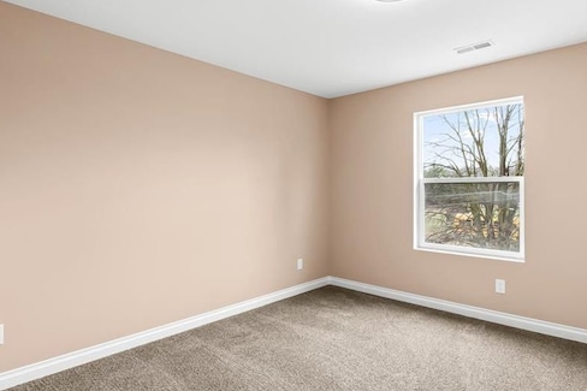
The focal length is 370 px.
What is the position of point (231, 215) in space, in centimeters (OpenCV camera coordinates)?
(-61, 20, 370)

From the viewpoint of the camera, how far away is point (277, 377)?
8.12 ft

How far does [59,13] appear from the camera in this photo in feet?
8.36

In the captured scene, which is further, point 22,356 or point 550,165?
point 550,165

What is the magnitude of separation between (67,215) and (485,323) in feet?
11.8

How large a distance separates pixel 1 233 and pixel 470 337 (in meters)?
3.51

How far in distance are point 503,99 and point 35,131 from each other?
375cm

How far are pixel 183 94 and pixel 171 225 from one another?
3.80 ft

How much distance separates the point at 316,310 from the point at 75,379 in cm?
211

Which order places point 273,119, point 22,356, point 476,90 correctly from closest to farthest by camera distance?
point 22,356 < point 476,90 < point 273,119

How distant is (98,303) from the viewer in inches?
110

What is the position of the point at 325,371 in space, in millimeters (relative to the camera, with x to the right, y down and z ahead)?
(223, 1205, 2547)

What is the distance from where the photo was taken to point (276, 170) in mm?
4143

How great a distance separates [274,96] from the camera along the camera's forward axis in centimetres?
412

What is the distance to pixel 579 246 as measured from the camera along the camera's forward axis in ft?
9.62

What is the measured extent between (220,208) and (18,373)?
1.87 meters

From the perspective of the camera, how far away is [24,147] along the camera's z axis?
2.46 metres

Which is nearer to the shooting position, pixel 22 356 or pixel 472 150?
pixel 22 356

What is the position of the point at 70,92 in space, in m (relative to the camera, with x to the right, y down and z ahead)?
(-1.57, -0.73, 2.66)

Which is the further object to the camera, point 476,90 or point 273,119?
point 273,119

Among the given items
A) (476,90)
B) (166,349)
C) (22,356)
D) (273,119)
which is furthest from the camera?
(273,119)

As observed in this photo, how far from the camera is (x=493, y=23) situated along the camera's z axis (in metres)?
2.59

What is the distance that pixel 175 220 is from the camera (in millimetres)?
3256
